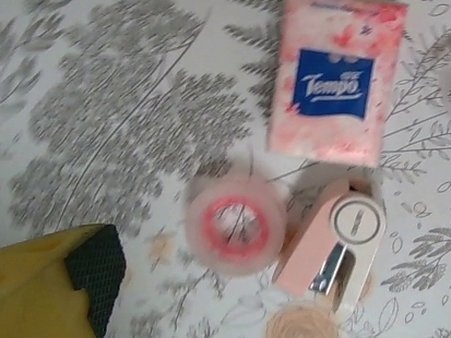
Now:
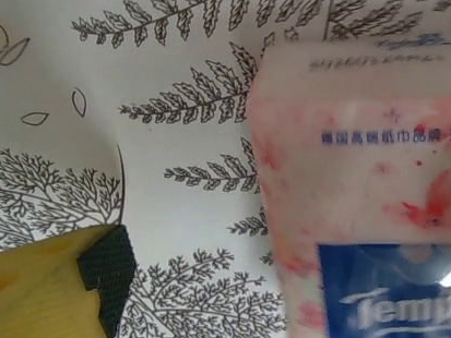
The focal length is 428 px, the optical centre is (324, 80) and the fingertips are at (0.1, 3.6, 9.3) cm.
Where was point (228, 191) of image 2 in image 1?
[251, 44]
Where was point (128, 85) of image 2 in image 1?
out of view
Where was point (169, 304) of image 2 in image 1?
[189, 102]
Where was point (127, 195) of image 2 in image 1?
[202, 31]
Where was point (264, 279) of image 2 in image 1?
[245, 100]
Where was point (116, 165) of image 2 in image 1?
[205, 15]
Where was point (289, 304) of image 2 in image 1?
[279, 79]
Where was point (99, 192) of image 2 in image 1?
[189, 25]
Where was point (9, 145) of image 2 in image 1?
out of view
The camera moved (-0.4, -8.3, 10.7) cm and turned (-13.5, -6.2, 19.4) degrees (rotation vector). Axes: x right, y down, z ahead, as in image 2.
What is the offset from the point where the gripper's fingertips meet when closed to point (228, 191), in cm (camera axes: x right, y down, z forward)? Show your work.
Same point in image 1: (251, 44)
Lens distortion: small
With the camera's turn undone = (251, 44) rotated by (13.5, 6.2, -19.4) degrees = (270, -39)
Parallax in y = -39 - 191 = -230 px
Pixels from centre = -39 - 80 = -119 px
Depth = (focal length * move down - pixels from centre * move ahead) / parallax = (428 * (-8.3) - (-119) * 10.7) / (-230) = (-3552.4 - (-1273.3)) / (-230) = -2279.1 / (-230) = 9.9 cm
Right of the camera = (x - centre x) * depth / focal length = (228 - 324) * 9.9 / 428 = -2.2 cm
Down from the camera = (y - centre y) * depth / focal length = (191 - 80) * 9.9 / 428 = 2.6 cm
Offset = (right, down, depth) - fingertips = (-2.2, 2.6, 9.9) - (0.1, 3.6, 9.3) = (-2.3, -1.0, 0.6) cm
Would closing now pinch that exact spot? maybe
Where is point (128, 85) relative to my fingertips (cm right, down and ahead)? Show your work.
Same point in image 1: out of view, so can't triangulate
Depth ~ 9.2 cm
Right of the camera = (x - centre x) * depth / focal length = (128 - 324) * 9.2 / 428 = -4.2 cm
Down from the camera = (y - centre y) * depth / focal length = (85 - 80) * 9.2 / 428 = 0.1 cm
Offset = (right, down, depth) - fingertips = (-4.2, 0.1, 9.2) - (0.1, 3.6, 9.3) = (-4.3, -3.5, -0.1) cm
Would closing now pinch that exact spot? no
